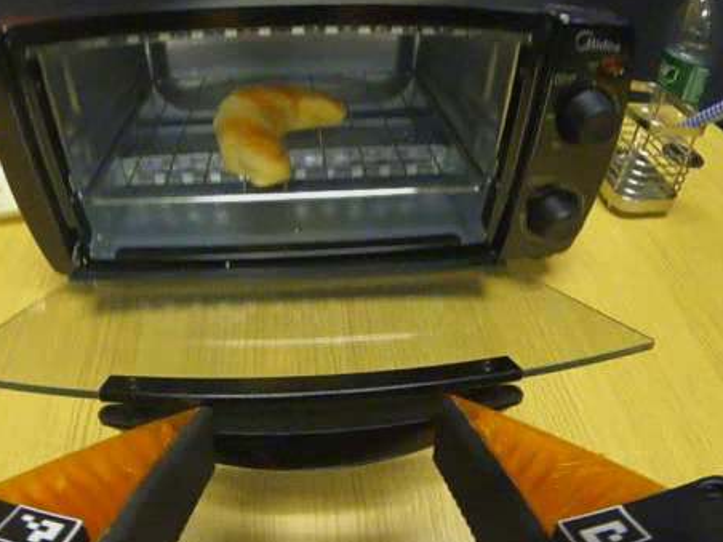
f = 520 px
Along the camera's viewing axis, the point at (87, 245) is 26.7 cm out.
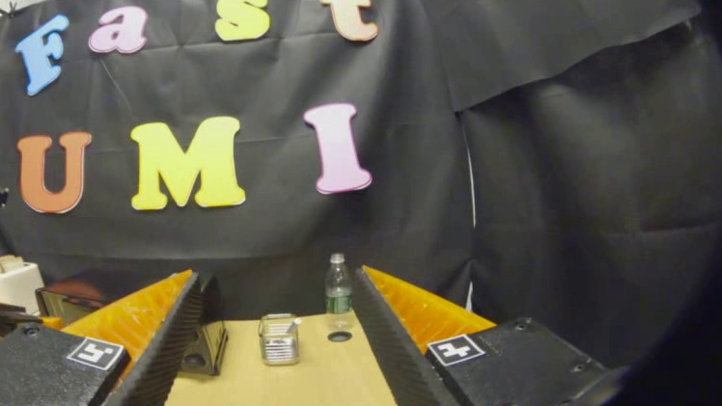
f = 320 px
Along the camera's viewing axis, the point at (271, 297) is 86.8 cm out.
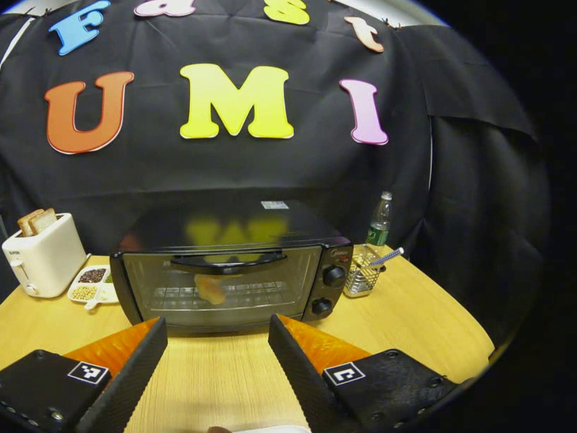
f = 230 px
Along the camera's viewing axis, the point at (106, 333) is 23.1 cm out.
